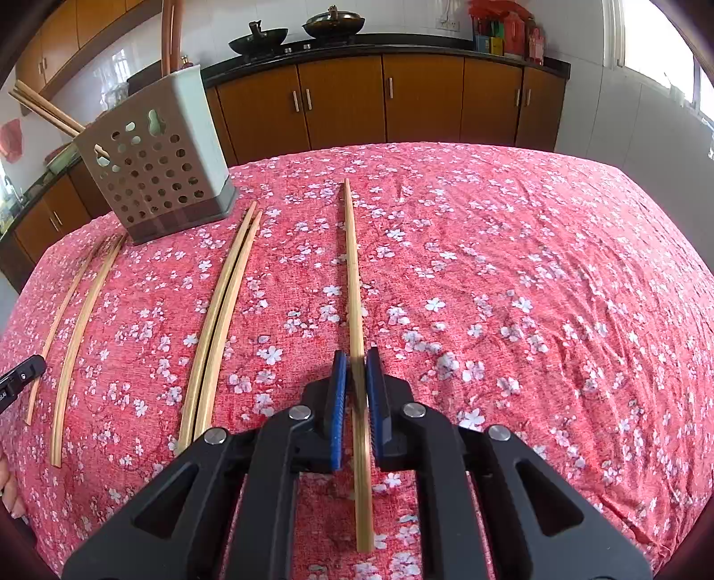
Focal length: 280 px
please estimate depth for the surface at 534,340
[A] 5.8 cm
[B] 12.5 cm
B
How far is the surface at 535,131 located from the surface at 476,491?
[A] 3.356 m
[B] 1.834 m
B
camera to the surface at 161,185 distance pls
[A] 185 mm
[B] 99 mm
A
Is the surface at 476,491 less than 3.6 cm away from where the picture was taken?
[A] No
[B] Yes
A
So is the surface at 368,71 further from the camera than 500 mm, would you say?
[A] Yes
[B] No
A
